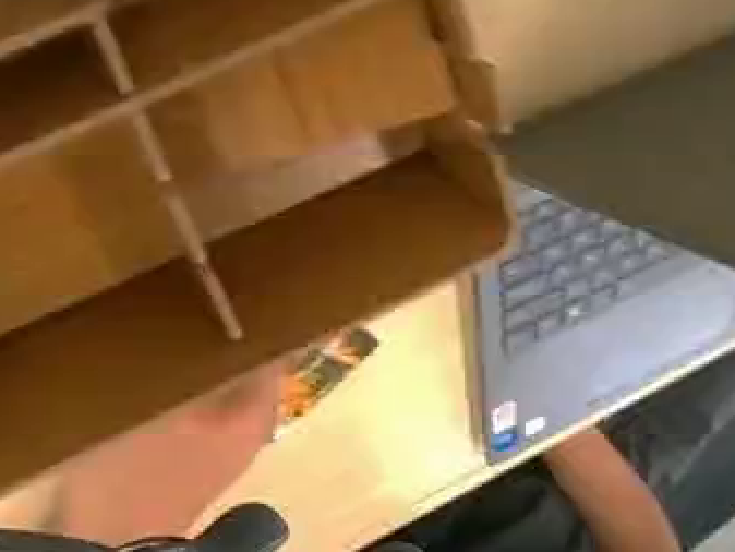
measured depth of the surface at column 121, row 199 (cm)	31.0
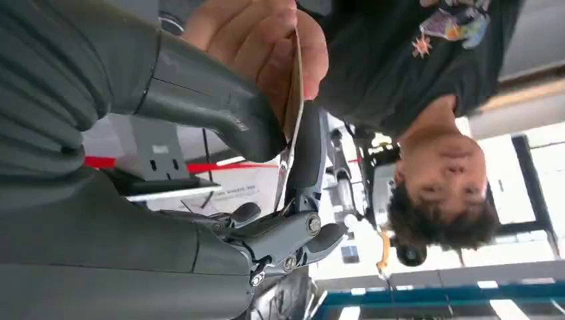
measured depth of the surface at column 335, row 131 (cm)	178.5
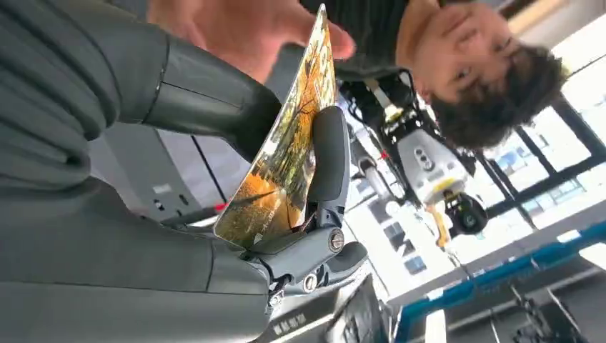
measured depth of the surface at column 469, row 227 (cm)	154.3
